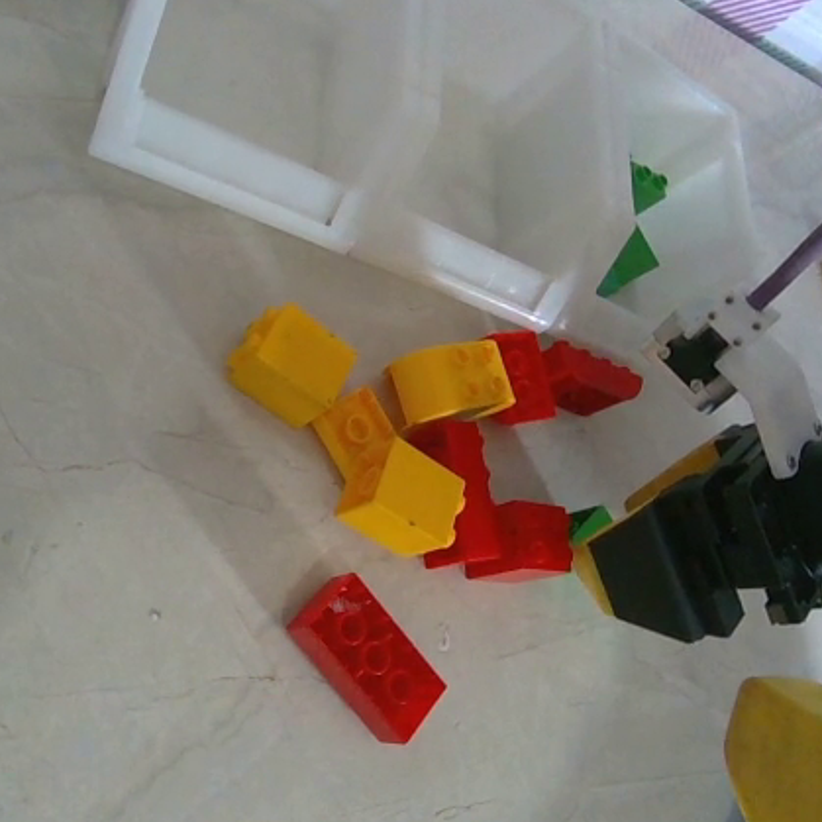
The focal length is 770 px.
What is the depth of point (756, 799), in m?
0.088
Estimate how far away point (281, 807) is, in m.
0.294
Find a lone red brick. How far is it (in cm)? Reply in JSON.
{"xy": [367, 656], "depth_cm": 31.0}
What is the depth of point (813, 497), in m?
0.289
